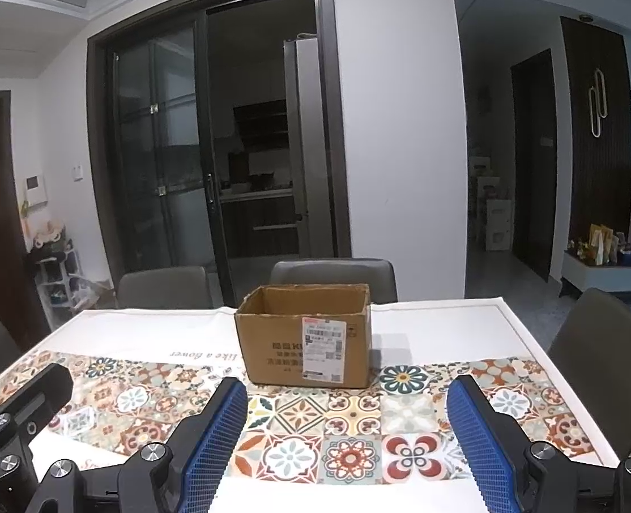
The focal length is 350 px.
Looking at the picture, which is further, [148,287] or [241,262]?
[241,262]

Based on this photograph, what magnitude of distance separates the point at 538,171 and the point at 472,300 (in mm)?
2622

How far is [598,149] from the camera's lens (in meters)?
1.914

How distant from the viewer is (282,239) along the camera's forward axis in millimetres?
3759

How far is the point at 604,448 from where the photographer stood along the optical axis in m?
0.323

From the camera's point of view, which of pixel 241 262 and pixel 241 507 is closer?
pixel 241 507

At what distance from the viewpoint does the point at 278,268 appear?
101.8 cm

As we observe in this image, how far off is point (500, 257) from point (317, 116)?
2595mm

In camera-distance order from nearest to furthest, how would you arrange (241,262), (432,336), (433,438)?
(433,438) → (432,336) → (241,262)

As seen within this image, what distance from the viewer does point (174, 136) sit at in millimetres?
1806

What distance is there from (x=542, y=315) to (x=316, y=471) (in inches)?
91.13

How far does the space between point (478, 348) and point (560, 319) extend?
1910mm

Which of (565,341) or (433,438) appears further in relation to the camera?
(565,341)

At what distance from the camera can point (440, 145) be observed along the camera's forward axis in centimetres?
150.7

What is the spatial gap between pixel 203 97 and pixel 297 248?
2246 mm

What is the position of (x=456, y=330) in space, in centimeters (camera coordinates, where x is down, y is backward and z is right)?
(16.8, -74.1, 32.1)

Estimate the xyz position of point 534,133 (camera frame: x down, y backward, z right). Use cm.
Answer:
(-120.2, -265.2, 200.2)

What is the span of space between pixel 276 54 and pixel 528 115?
2639 mm

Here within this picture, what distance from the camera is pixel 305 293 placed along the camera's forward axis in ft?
2.317

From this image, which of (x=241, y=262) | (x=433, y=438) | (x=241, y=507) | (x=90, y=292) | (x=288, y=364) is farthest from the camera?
(x=241, y=262)

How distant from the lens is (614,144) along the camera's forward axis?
6.112 ft

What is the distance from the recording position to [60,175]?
185.8 centimetres

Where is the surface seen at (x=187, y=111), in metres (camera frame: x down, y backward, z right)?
(-0.821, -1.752, -0.727)
